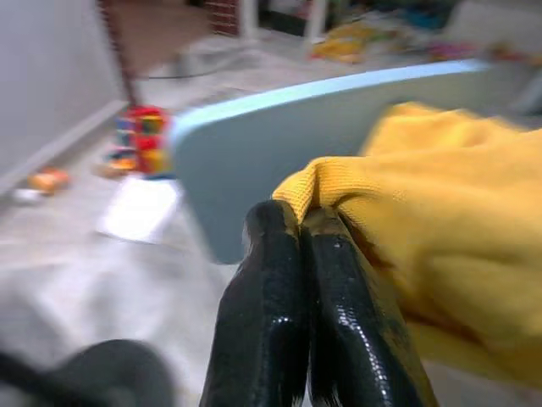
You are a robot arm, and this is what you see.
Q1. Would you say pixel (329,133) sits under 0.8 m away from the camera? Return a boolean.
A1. true

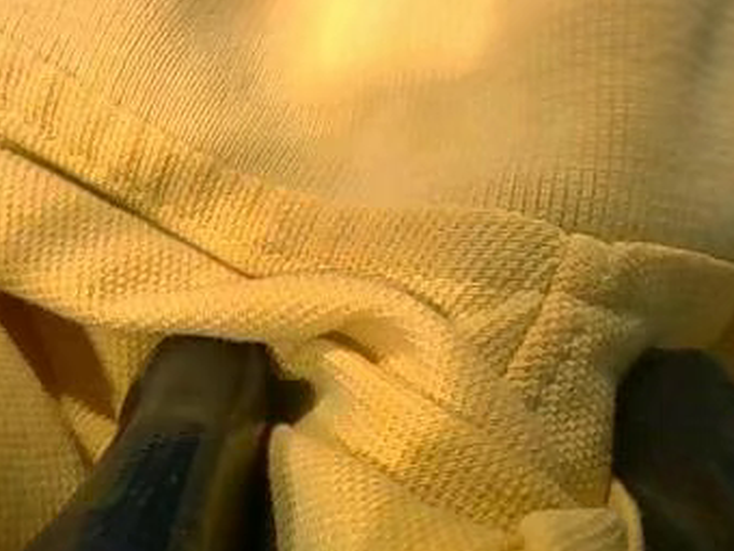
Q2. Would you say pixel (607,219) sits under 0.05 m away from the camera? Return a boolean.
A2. false

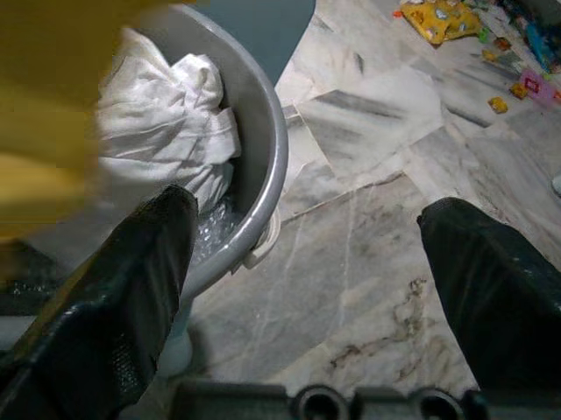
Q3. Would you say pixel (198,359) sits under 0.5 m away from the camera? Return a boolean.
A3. false

